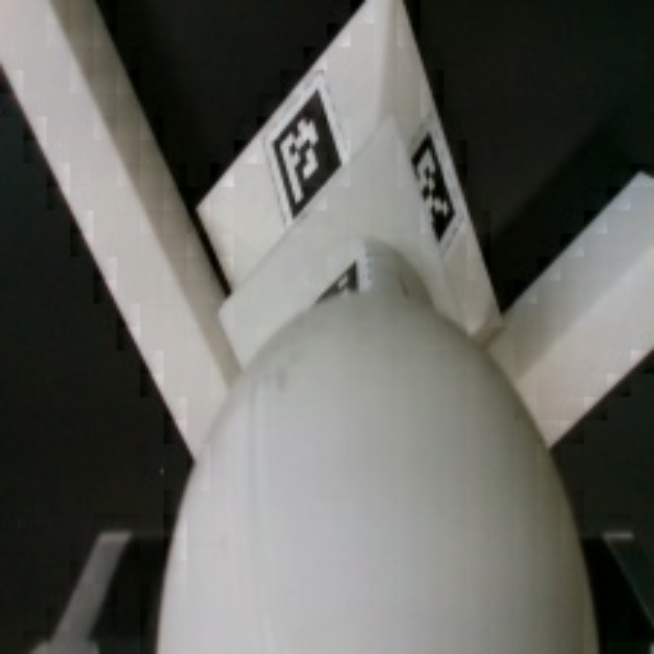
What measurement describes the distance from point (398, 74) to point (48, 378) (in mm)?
161

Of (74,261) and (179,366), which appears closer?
(179,366)

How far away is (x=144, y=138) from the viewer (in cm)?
16.8

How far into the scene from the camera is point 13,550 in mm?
214

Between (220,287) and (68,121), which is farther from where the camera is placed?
(220,287)

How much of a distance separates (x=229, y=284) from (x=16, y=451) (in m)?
0.109

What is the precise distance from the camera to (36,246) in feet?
0.609

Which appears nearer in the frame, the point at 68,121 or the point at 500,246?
the point at 68,121

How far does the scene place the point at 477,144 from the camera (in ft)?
0.579

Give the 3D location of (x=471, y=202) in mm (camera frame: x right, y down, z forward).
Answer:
(55, -26, 181)

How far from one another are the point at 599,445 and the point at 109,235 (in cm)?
20.1

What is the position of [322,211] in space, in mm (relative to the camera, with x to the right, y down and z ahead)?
(-2, -16, 119)

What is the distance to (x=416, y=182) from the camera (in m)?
0.117

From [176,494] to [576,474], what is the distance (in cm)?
17.7

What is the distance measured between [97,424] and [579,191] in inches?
8.09

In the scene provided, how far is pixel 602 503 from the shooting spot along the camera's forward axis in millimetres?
207

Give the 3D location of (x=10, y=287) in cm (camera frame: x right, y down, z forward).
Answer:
(-13.2, -0.8, 18.9)

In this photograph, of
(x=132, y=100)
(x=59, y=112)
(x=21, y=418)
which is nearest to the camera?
(x=59, y=112)

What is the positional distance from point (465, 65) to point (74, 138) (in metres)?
0.135

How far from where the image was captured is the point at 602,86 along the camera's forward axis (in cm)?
17.2

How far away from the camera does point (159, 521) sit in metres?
0.209

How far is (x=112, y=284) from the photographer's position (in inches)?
6.11

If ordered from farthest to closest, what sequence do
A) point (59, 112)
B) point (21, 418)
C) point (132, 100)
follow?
point (21, 418) > point (132, 100) > point (59, 112)
